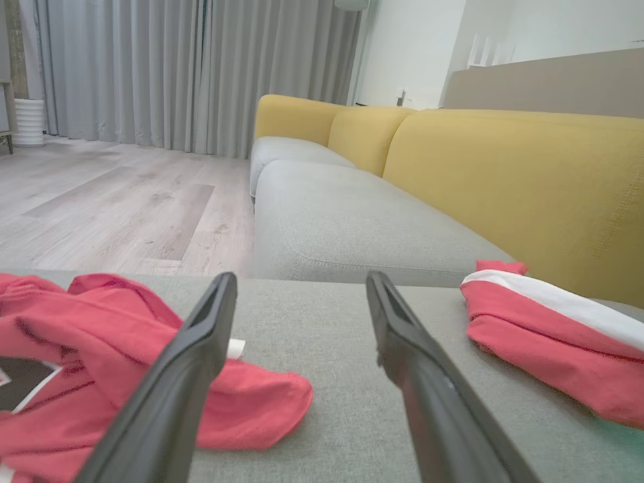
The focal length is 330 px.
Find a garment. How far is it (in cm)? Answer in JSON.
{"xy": [602, 356], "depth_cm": 24.3}
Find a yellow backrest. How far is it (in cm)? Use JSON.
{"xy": [592, 192], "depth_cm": 63.3}
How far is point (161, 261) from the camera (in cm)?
117.2
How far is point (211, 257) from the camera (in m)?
1.261
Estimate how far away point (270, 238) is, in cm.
74.7
